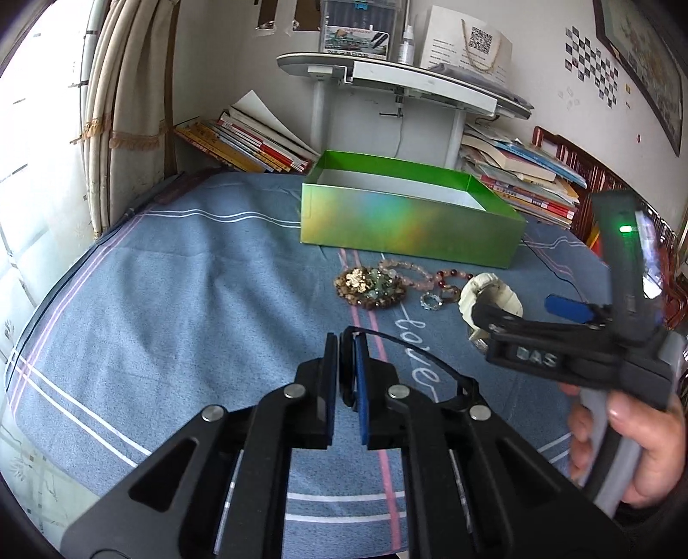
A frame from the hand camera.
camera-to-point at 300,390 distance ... 2.9 in
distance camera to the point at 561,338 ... 3.9 in
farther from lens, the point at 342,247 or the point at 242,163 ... the point at 242,163
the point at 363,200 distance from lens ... 10.5 in
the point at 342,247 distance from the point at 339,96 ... 18.7 in
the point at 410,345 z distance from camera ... 7.6 in
